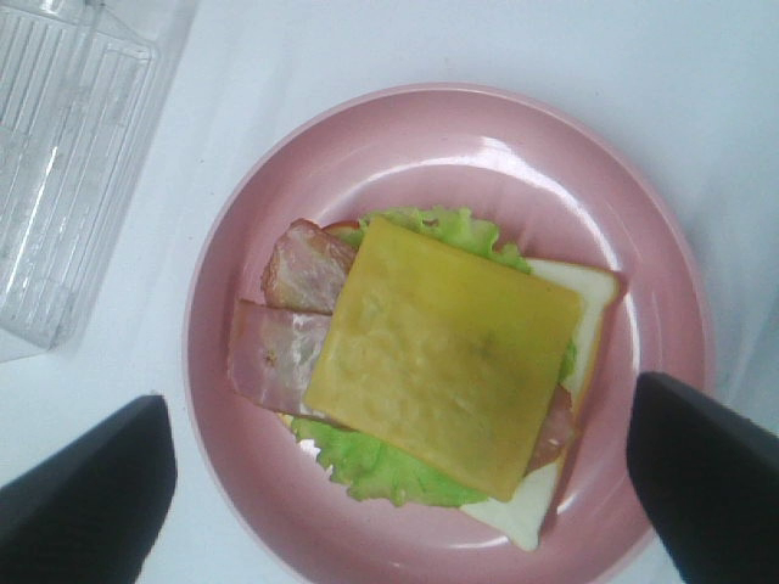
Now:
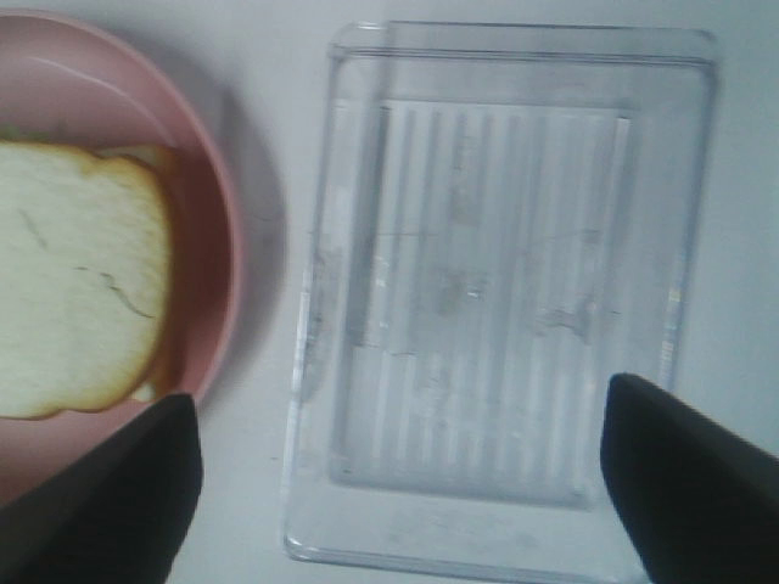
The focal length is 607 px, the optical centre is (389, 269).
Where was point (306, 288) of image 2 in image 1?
hidden
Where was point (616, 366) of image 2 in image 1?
out of view
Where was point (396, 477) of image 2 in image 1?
out of view
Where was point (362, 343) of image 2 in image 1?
out of view
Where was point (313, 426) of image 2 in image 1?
out of view
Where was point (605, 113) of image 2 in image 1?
out of view
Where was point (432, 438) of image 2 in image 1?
out of view
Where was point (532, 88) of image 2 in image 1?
out of view
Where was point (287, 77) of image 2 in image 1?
out of view
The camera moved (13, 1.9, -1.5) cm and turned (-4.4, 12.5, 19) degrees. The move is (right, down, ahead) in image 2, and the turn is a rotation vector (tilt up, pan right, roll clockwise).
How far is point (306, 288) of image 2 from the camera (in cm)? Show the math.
Match in image 1: hidden, so can't triangulate
Depth by eye ≈ 27.1 cm
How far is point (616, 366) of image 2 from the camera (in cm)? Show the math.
Match in image 1: out of view, so can't triangulate
Depth by eye ≈ 26.0 cm
